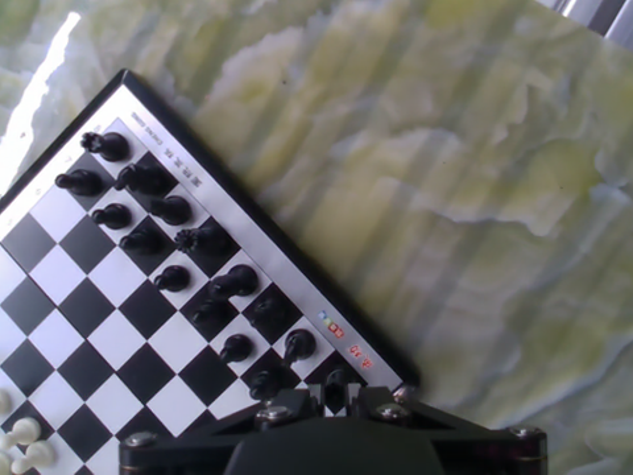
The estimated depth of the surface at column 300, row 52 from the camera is 0.299 meters.
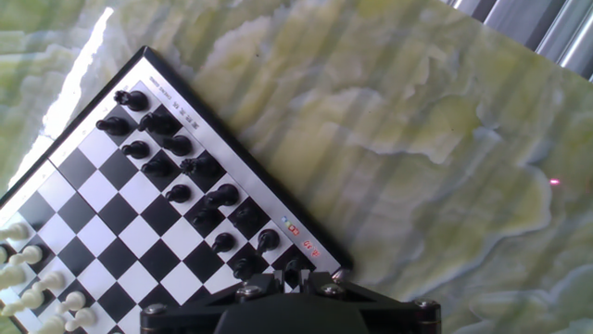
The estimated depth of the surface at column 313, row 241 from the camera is 0.283 meters.
